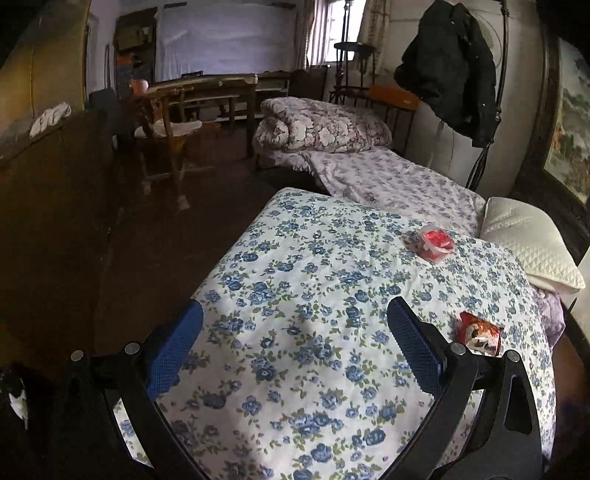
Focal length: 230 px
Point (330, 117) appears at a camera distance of 116 cm.
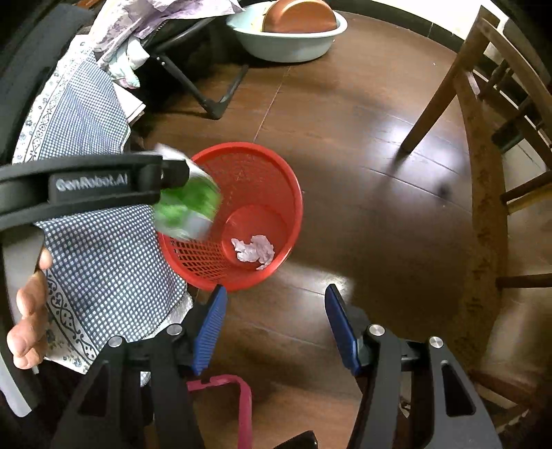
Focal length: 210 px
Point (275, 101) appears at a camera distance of 50 cm.
